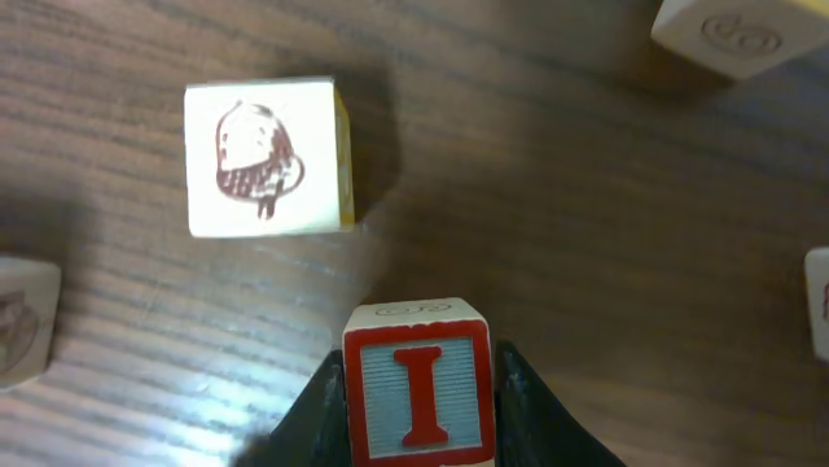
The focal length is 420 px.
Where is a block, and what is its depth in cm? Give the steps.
Location: (266, 127)
Endpoints: (264, 82), (272, 234)
Apparent size = √((272 - 264)² + (234 - 82)²) = 152 px
Real size ≈ 3.0 cm
Depth = focal length · real size / apparent size = 420 · 3.0 / 152 = 8.3 cm
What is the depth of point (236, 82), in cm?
11.3
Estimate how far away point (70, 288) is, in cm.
11.1
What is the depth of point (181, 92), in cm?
11.3
